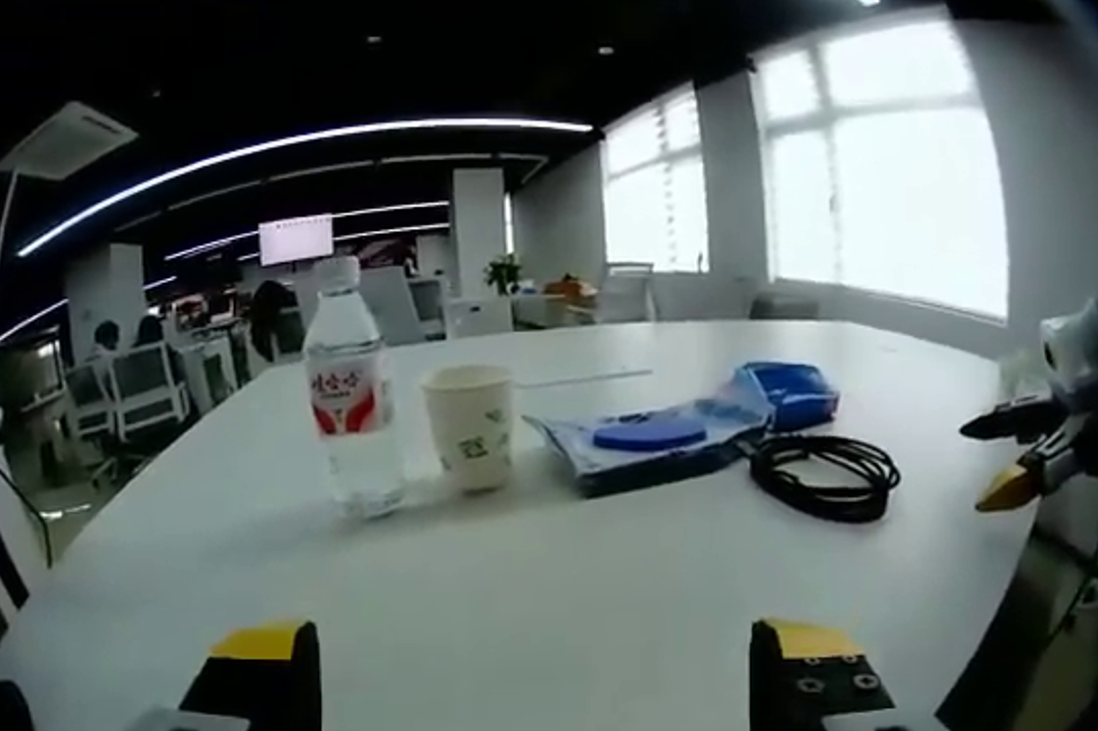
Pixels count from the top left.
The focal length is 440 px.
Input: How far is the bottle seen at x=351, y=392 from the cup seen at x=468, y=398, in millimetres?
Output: Close to 77 mm.
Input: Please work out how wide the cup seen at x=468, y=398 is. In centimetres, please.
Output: Roughly 5.6 cm.
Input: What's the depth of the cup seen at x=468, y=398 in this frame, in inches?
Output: Somewhere near 11.2 in.
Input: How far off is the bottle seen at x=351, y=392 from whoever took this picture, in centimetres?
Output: I'd estimate 25.3 cm.
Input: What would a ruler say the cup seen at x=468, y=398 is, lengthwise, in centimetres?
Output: Best guess, 9.9 cm.
